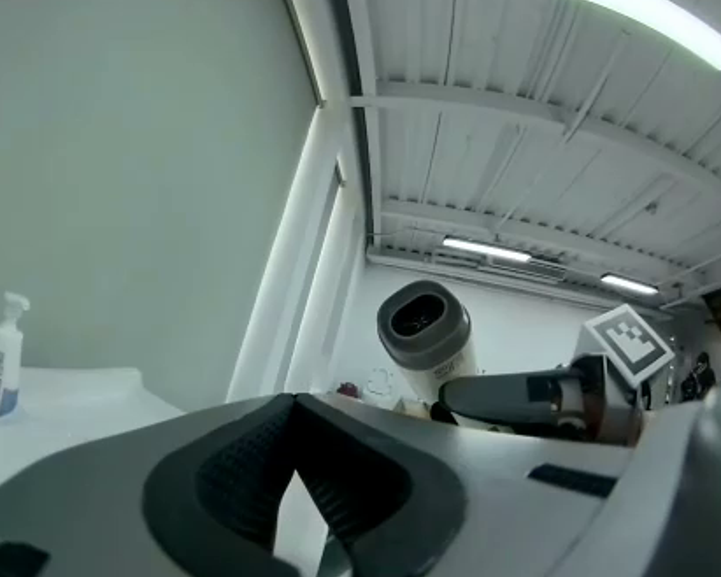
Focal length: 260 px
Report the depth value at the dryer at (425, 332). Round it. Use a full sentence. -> Looking through the camera, the dryer at (425, 332) is about 19 centimeters away.
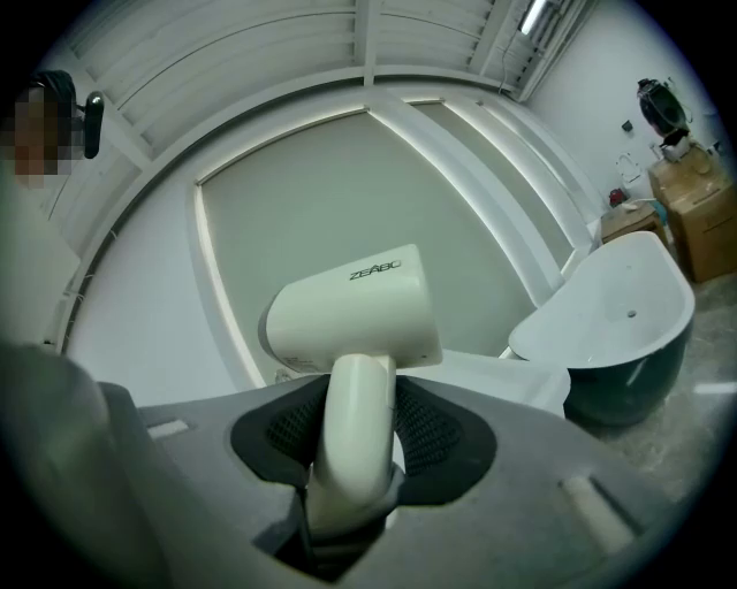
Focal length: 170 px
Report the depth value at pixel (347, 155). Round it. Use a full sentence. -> Looking through the camera, pixel (347, 155) is about 96 centimeters away.
